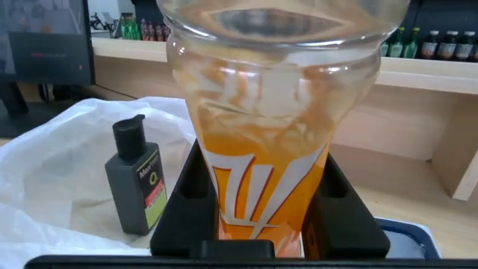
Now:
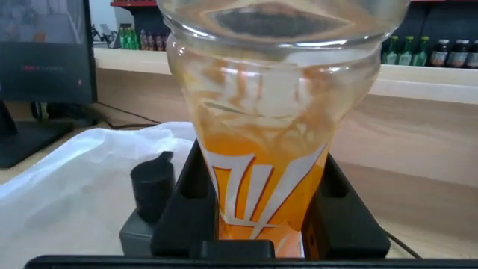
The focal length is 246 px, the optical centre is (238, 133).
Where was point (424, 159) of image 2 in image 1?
[370, 135]
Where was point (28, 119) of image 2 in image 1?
[37, 100]
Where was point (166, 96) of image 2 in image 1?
[155, 80]
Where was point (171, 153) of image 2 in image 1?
[143, 116]
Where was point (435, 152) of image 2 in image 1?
[378, 128]
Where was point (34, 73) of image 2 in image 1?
[42, 59]
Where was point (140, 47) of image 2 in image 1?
[140, 36]
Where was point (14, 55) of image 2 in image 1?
[25, 43]
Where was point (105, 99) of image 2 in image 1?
[102, 82]
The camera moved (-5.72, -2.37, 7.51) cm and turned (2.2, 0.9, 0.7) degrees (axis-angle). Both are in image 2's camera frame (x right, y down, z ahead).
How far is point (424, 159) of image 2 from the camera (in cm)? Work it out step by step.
Match in image 1: (370, 135)
Lens distortion: small
Without the rotation = (370, 135) rotated by (-2.2, -0.9, -0.7) degrees = (365, 143)
Disparity in x = 365 - 424 = -59 px
Pixels from centre = 365 - 238 = 127 px
Depth = (focal length * move right - pixels from centre * move ahead) / disparity = (246 * (-5.72) - 127 * 7.51) / (-59) = (-1407.12 - 953.77) / (-59) = -2360.89 / (-59) = 40.0 cm
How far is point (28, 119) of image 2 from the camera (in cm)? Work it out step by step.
Match in image 1: (37, 100)
Lens distortion: small
Without the rotation = (37, 100) rotated by (-2.2, -0.9, -0.7) degrees = (31, 112)
Disparity in y = 112 - 119 = -7 px, too small to triangulate
Depth: about 59.0 cm
